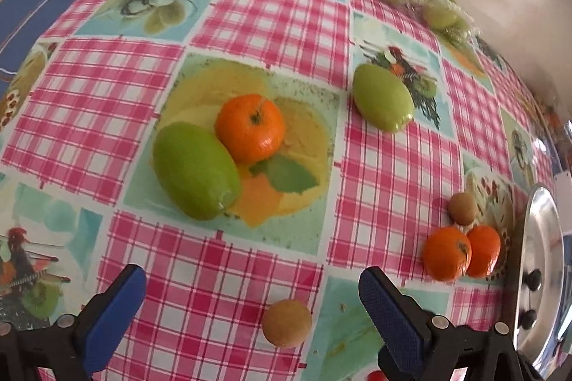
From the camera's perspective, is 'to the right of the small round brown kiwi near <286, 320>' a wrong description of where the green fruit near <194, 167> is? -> Yes
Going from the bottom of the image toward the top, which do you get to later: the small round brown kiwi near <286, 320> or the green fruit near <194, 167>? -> The green fruit
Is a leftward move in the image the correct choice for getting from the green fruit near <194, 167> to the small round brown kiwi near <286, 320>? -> No
